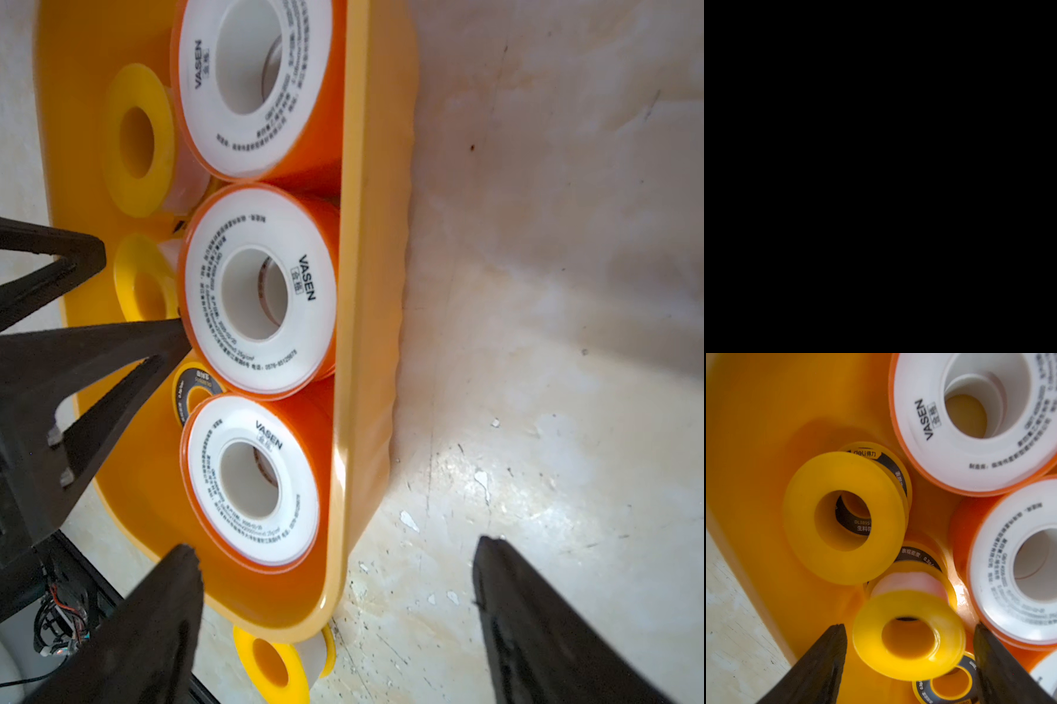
(1) how should the end effector move to reach the yellow roll @ (907, 608), relative to itself
Solution: Looks like 0.1 centimeters to the right, 1.9 centimeters up and 0.0 centimeters back.
